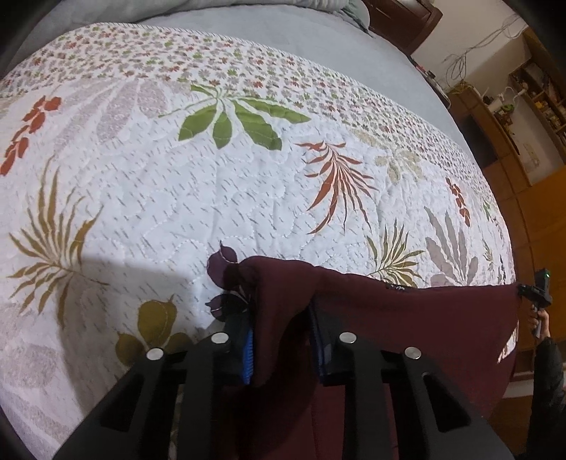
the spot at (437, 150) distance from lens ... 0.321 m
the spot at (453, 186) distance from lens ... 0.291 m
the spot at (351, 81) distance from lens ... 0.290 m
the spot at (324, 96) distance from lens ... 0.237 m
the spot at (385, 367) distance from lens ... 0.064 m
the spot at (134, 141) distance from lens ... 0.113 m
